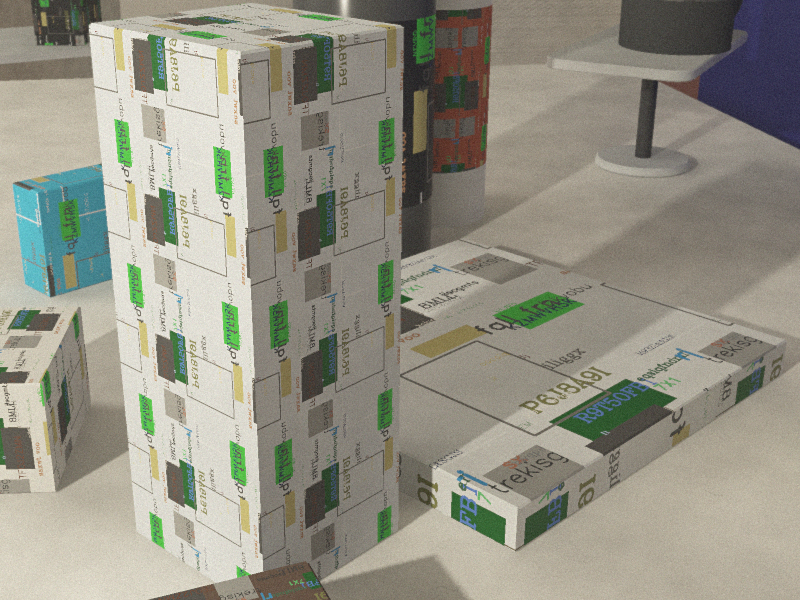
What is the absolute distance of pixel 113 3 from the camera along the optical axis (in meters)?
5.10

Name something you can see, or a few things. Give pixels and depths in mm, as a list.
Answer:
- box (549, 385): 519 mm

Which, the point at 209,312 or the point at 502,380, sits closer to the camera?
the point at 209,312

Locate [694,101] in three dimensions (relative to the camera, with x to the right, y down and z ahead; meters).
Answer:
(0.309, -0.208, 1.176)

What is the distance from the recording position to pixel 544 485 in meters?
0.44

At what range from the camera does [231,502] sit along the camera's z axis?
0.39 m

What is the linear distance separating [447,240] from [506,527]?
0.36 meters

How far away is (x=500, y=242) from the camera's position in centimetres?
76.2

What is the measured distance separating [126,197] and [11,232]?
1.405ft

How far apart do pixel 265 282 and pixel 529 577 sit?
0.16 meters

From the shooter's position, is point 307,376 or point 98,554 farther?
point 98,554

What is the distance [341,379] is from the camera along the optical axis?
1.288 ft

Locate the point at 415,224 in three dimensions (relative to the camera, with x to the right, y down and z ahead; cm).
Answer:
(1.0, -4.8, 71.1)

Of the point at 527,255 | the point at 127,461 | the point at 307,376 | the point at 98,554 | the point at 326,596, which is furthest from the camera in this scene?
the point at 527,255

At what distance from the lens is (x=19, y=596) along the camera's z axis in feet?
1.33

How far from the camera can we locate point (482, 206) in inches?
31.82

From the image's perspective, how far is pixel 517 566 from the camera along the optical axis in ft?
1.39

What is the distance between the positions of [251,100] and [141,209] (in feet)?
0.23
